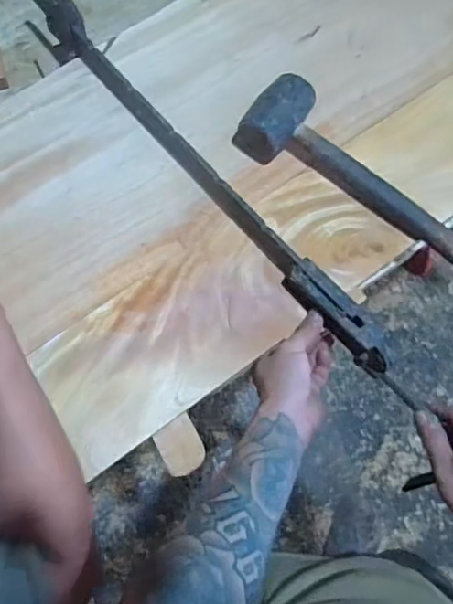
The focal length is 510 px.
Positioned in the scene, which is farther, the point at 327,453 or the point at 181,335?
the point at 327,453

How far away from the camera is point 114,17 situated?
2.507ft

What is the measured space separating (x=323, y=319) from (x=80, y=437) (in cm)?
29.3

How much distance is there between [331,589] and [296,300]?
28.9 centimetres

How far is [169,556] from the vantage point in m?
0.42

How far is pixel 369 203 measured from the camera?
638 mm

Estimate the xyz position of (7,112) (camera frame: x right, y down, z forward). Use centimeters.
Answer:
(-28.4, -24.6, 64.0)

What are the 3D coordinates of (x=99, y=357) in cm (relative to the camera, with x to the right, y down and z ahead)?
(-14.2, 6.2, 56.5)

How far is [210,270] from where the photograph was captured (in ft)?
1.98

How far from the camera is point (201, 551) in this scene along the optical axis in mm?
424

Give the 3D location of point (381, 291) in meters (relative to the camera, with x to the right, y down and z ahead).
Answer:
(0.435, -0.032, 1.503)

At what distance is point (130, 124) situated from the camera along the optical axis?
2.140 feet

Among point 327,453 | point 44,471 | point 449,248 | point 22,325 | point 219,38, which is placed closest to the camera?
point 44,471

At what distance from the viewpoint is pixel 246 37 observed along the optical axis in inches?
27.11

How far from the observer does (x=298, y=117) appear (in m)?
0.61

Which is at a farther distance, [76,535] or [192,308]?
[192,308]

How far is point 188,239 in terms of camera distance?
2.013 ft

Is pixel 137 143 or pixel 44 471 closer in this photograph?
pixel 44 471

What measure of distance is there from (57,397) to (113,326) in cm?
9.9

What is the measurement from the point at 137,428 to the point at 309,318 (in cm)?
22.6

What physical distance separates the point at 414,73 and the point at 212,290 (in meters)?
0.41

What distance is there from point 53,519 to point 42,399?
93mm

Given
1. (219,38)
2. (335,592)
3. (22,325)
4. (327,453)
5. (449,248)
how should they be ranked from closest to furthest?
(335,592), (22,325), (449,248), (219,38), (327,453)
